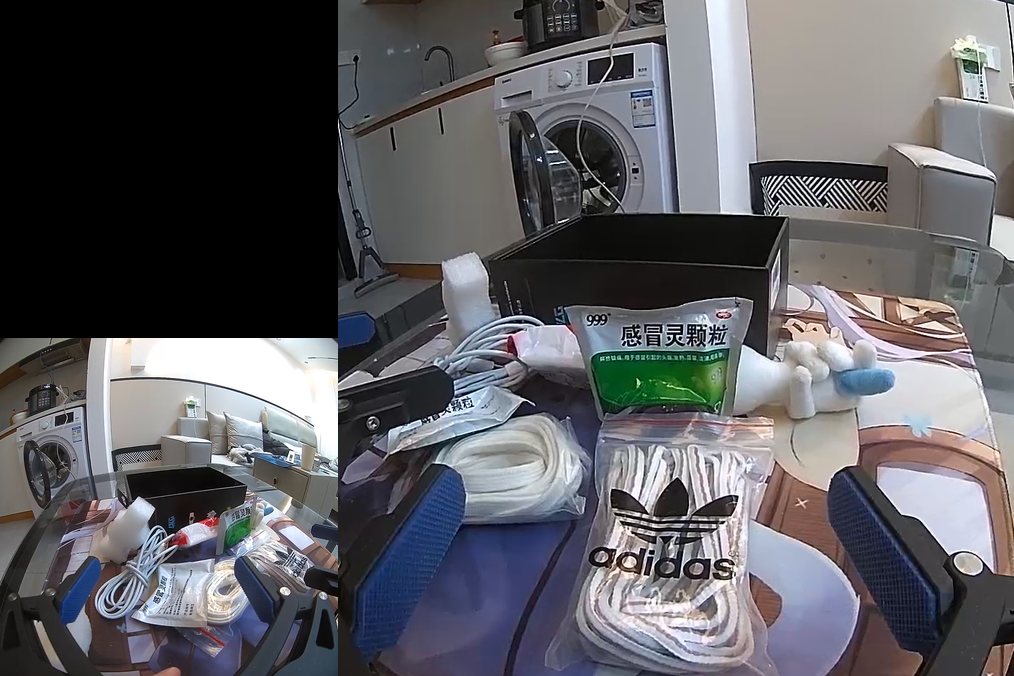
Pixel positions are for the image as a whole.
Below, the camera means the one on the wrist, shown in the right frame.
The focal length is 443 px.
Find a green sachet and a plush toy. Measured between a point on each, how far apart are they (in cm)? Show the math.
Green sachet: pixel (662, 361), depth ≈ 20.2 cm
Plush toy: pixel (814, 376), depth ≈ 19.7 cm
Difference in the image plane ≈ 7.1 cm
Depth difference = 20.2 − 19.7 = 0.5 cm
Distance = √(difference in the image plane² + depth difference²) = √(7.1² + 0.5²) = 7.1 cm
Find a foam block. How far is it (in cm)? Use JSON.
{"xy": [468, 290], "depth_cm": 23.9}
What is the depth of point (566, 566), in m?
0.153
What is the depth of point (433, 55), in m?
1.874
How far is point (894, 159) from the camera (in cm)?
113.1
